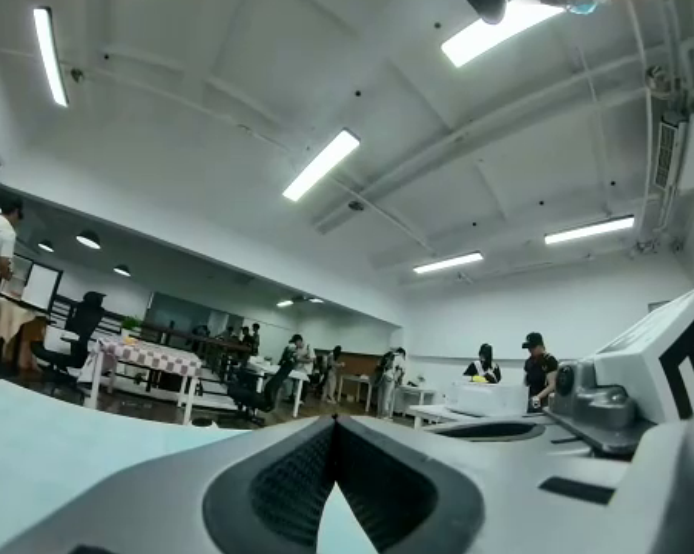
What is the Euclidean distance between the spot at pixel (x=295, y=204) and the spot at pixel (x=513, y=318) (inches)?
around 171.7in
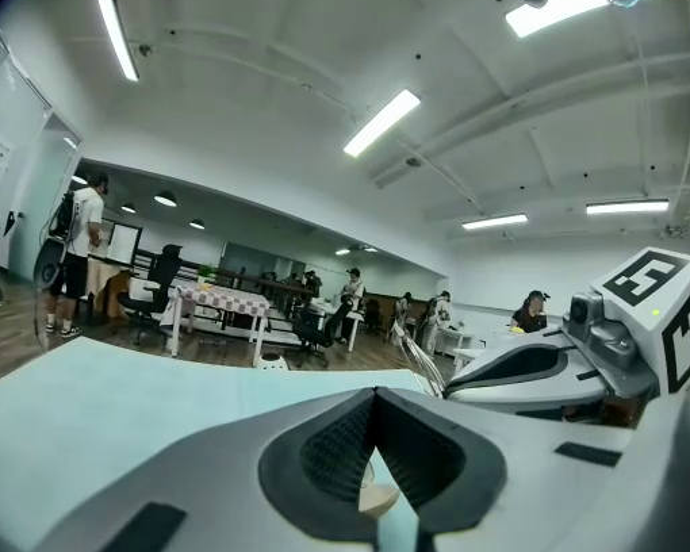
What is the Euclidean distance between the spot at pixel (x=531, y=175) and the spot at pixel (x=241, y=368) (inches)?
around 157.5in
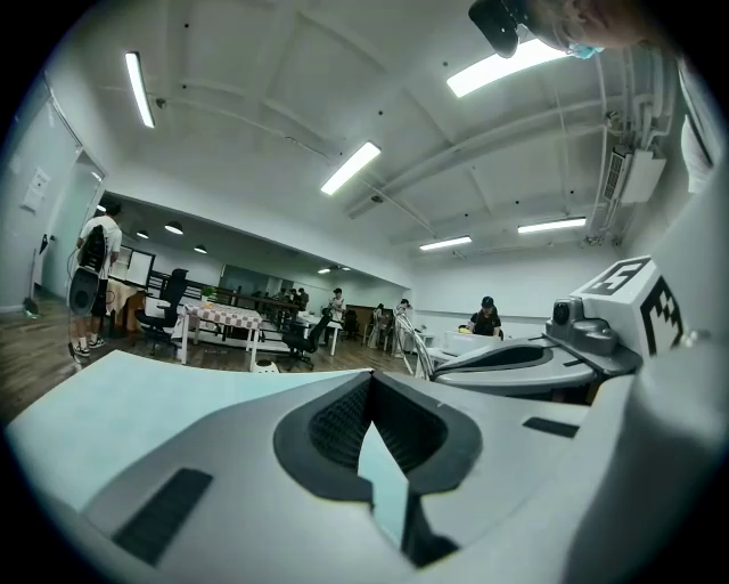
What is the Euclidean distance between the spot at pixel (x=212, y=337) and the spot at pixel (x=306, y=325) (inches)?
around 71.2in
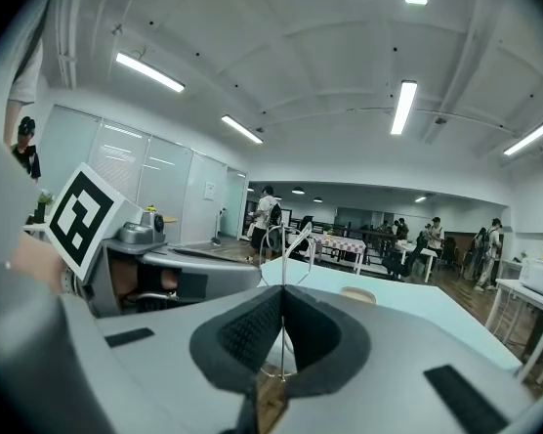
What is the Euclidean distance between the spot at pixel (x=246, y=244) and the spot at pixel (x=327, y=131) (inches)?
around 157.8in
